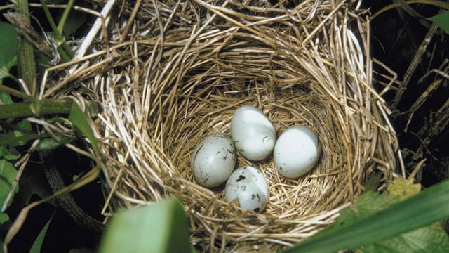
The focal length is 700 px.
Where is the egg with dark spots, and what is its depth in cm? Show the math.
Pixel: (213, 160)
Edge pixels: (203, 185), (223, 134)
Size in pixels = √((223 − 203)² + (185 − 134)²) = 55 px
Physical size ≈ 2.4 cm
Depth = focal length × physical size / size in pixels = 700 × 2.4 / 55 = 30.5 cm
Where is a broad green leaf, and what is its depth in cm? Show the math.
Pixel: (83, 126)
Edge pixels: (71, 105), (99, 156)
Size in pixels = √((99 − 71)² + (156 − 105)²) = 58 px
Physical size ≈ 2.0 cm
Depth = focal length × physical size / size in pixels = 700 × 2.0 / 58 = 24.1 cm
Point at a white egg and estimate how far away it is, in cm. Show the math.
Pixel: (252, 133)
Edge pixels: (241, 106), (263, 159)
Size in pixels = √((263 − 241)² + (159 − 106)²) = 57 px
Physical size ≈ 2.5 cm
Depth = focal length × physical size / size in pixels = 700 × 2.5 / 57 = 30.7 cm
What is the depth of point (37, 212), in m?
0.28
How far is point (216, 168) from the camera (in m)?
0.30
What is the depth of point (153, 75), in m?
0.29
